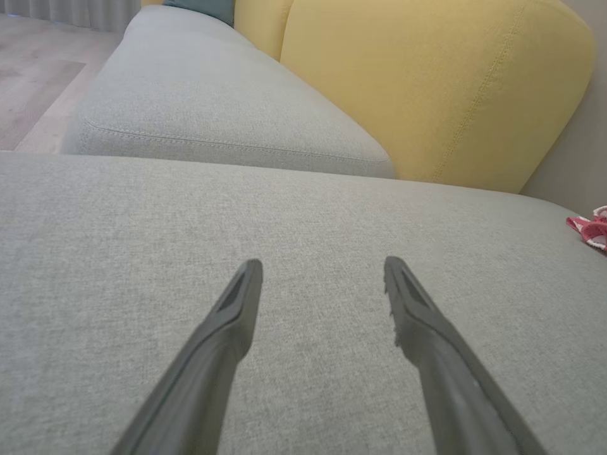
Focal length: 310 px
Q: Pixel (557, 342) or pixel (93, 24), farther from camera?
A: Pixel (93, 24).
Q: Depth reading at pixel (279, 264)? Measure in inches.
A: 7.6 in.
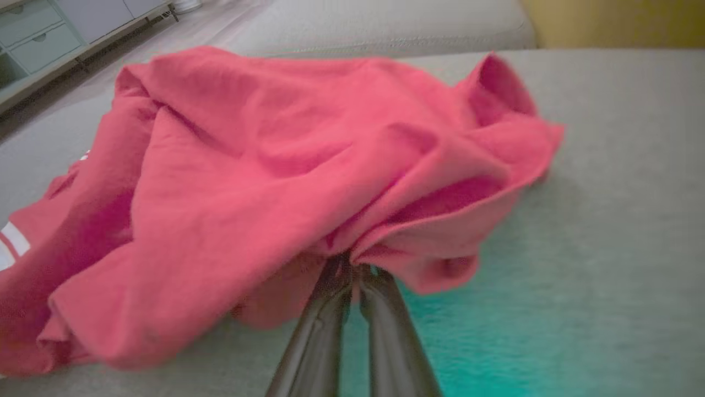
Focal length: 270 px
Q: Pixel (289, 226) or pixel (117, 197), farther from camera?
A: Pixel (117, 197).
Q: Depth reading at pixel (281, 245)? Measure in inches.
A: 3.0 in.
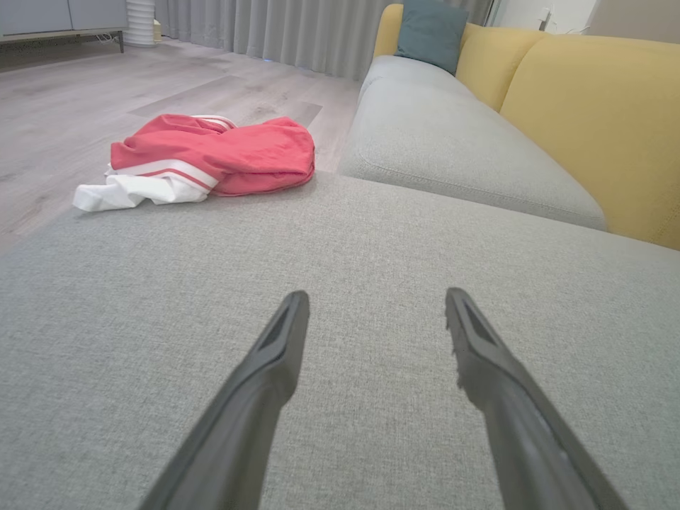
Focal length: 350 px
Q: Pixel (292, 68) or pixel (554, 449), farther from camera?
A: Pixel (292, 68).
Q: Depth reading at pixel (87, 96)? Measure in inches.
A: 67.2 in.
